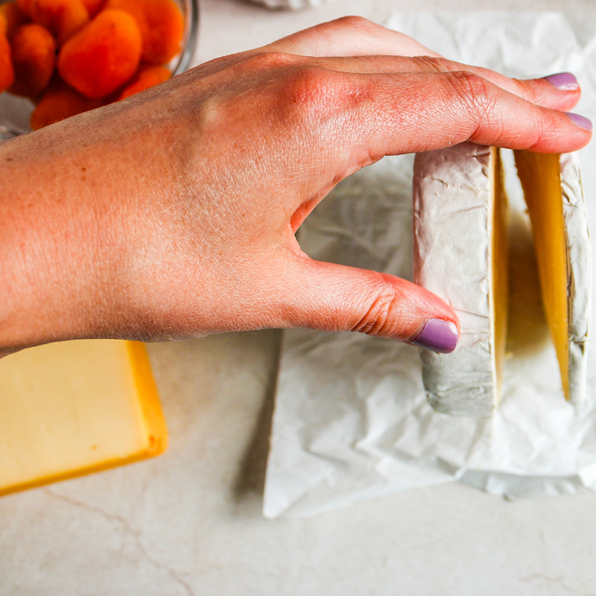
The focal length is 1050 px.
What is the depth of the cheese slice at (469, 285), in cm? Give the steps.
Endpoints: (457, 144), (466, 416)
Real size: about 8.6 cm
Size in the image = sqrt((466 - 457)^2 + (416 - 144)^2) = 272 px
Depth = focal length * real size / size in the image = 1050 * 8.6 / 272 = 33.2 cm
